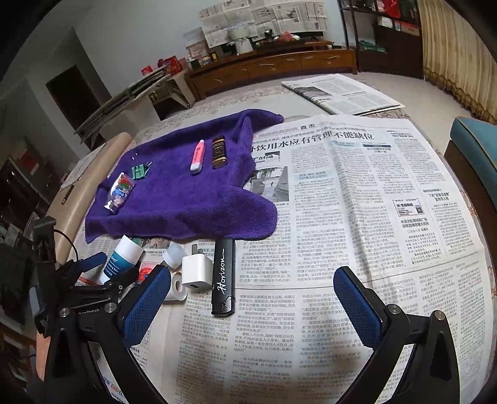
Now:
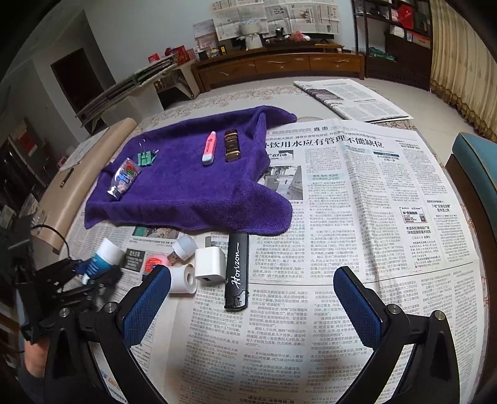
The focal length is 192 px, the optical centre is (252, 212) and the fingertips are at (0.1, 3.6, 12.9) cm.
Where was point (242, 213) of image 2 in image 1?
[226, 219]
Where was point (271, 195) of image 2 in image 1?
[254, 198]
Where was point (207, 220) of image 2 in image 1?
[194, 228]
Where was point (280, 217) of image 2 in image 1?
[264, 220]
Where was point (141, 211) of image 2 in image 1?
[134, 223]
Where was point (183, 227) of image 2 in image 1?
[172, 236]
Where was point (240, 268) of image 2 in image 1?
[225, 274]
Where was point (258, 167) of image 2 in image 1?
[242, 172]
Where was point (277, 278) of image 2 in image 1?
[263, 282]
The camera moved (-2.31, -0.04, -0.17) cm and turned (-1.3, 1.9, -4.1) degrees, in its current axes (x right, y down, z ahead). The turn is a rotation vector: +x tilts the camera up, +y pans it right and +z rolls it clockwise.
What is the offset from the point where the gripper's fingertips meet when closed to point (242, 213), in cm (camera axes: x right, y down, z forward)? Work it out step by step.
In image 1: (226, 219)
Lens distortion: small
Without the rotation = (226, 219) rotated by (1.3, -1.9, 4.1) degrees = (219, 213)
Disparity in x = 219 - 242 = -23 px
Pixels from centre = 219 - 252 = -33 px
Depth = (focal length * move right - pixels from centre * move ahead) / disparity = (192 * (-2.31) - (-33) * (-0.17)) / (-23) = (-443.52 - 5.61) / (-23) = -449.13 / (-23) = 19.5 cm
Right of the camera = (x - centre x) * depth / focal length = (242 - 252) * 19.5 / 192 = -1.0 cm
Down from the camera = (y - centre y) * depth / focal length = (213 - 212) * 19.5 / 192 = 0.1 cm
From the fingertips = (right, down, depth) - fingertips = (-1.0, 0.1, 19.5) - (0.1, 3.6, 12.9) = (-1.1, -3.5, 6.6) cm
Is that point where the fingertips would close? no
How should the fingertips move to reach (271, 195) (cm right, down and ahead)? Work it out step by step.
In image 1: (254, 198)
Lens distortion: small
Without the rotation = (254, 198) rotated by (1.3, -1.9, 4.1) degrees = (249, 194)
Disparity in x = 249 - 271 = -22 px
Pixels from centre = 249 - 252 = -3 px
Depth = (focal length * move right - pixels from centre * move ahead) / disparity = (192 * (-2.31) - (-3) * (-0.17)) / (-22) = (-443.52 - 0.51) / (-22) = -444.03 / (-22) = 20.2 cm
Right of the camera = (x - centre x) * depth / focal length = (271 - 252) * 20.2 / 192 = 2.0 cm
Down from the camera = (y - centre y) * depth / focal length = (195 - 212) * 20.2 / 192 = -1.8 cm
From the fingertips = (right, down, depth) - fingertips = (2.0, -1.8, 20.2) - (0.1, 3.6, 12.9) = (1.9, -5.4, 7.3) cm
Is that point where the fingertips would close? no
